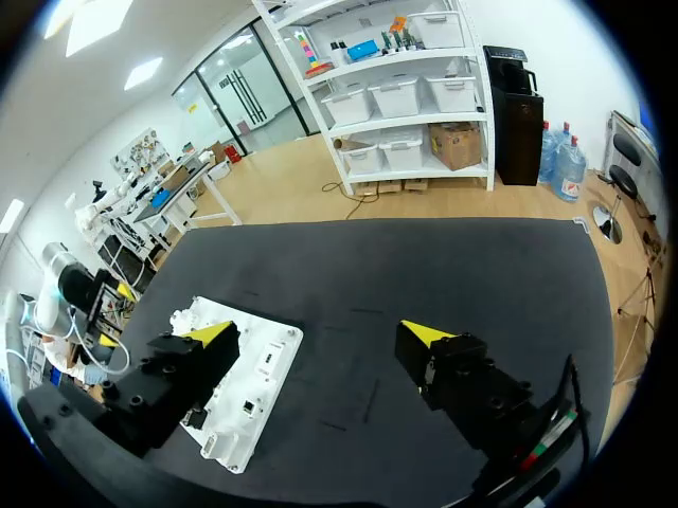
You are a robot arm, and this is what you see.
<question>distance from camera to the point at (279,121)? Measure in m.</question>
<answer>Approximately 2.970 meters.</answer>
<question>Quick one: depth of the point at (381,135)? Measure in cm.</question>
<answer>Approximately 141.5 centimeters.</answer>
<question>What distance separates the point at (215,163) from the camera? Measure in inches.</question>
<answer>Approximately 134.1 inches.</answer>
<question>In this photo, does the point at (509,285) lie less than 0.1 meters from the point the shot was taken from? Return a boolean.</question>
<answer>False</answer>
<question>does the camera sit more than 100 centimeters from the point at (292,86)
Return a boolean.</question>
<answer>True</answer>
